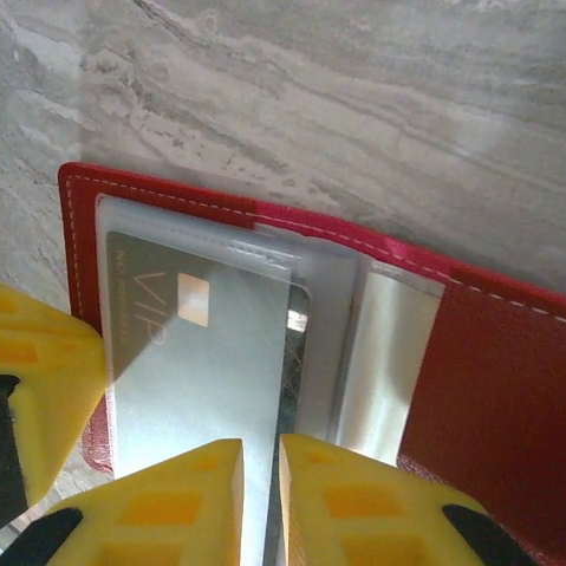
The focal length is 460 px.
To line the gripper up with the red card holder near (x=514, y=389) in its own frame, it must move 2.3 cm up.
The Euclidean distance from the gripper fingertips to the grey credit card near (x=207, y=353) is 2.5 cm.
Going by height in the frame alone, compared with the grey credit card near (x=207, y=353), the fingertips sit lower.
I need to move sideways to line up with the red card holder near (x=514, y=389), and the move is 4.2 cm right.
